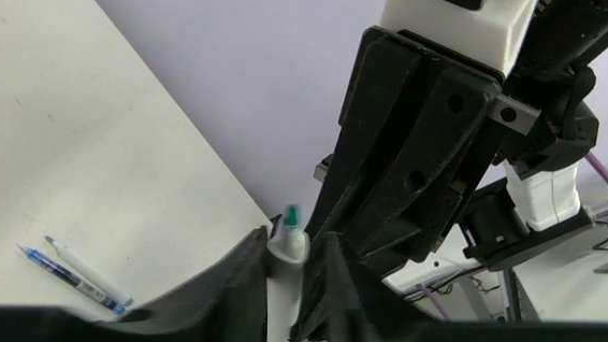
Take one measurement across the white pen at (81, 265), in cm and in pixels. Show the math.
True size: about 11.3 cm
Opposite edges: (45, 237), (130, 304)
Size in pixels = sqrt((130 - 45)^2 + (304 - 237)^2) = 108 px
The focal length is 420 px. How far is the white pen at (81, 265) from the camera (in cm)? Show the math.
Distance from the camera = focal length * true size / size in pixels = 420 * 11.3 / 108 = 43.9 cm
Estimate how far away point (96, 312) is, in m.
0.430
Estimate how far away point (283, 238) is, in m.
0.129
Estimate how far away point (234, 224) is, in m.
0.740
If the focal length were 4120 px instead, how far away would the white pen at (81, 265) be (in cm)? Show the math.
Distance from the camera = focal length * true size / size in pixels = 4120 * 11.3 / 108 = 431.1 cm
